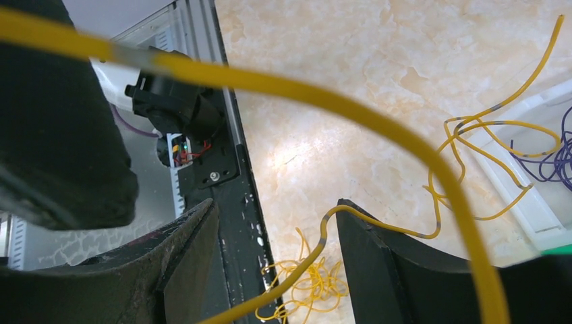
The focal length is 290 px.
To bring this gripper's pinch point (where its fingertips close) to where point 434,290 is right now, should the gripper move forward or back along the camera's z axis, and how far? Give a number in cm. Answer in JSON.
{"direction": "back", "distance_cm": 9.3}

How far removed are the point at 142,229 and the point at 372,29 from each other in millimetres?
456

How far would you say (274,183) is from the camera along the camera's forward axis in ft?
1.324

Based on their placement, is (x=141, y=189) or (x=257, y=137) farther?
(x=141, y=189)

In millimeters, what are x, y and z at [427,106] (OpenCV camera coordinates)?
(174, -71, 358)

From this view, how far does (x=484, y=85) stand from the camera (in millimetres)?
341

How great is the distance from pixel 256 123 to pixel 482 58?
1.000 feet

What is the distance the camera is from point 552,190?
28.6 cm

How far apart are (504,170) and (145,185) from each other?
1.591 feet

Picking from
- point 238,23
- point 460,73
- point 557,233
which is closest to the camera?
point 557,233

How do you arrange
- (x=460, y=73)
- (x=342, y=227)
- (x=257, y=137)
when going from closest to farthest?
(x=342, y=227) < (x=460, y=73) < (x=257, y=137)

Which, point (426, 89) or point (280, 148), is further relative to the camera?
point (280, 148)

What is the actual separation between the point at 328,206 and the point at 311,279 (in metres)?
0.091

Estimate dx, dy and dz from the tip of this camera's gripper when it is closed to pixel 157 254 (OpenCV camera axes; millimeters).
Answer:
(-31, 4, -70)

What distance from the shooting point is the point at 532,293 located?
3.8 cm

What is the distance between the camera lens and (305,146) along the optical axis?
0.402 meters

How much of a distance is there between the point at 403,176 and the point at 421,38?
19.0 centimetres

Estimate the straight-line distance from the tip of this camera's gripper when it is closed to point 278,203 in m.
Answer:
0.246

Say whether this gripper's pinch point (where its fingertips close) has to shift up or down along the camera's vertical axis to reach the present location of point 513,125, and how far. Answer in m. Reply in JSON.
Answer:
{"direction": "up", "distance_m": 0.057}

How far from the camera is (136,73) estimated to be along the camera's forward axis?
32.6cm

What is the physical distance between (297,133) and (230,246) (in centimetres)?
18.0

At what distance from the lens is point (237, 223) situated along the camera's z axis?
1.327 feet

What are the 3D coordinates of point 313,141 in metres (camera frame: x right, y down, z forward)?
(0.037, -0.031, 0.400)

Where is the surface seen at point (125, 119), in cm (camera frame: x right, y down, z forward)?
(-29.9, -8.3, 53.8)

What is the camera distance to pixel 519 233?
291 mm

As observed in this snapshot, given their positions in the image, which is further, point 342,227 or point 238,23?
point 238,23

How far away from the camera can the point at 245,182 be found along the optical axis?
16.45 inches
